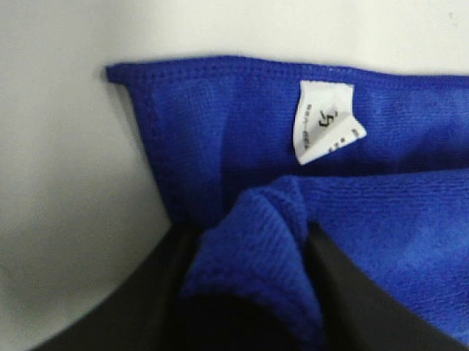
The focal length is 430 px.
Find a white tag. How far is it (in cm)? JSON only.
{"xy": [324, 120], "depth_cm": 13.8}
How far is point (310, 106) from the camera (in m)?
0.135
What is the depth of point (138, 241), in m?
0.118
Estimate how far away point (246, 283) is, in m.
0.085
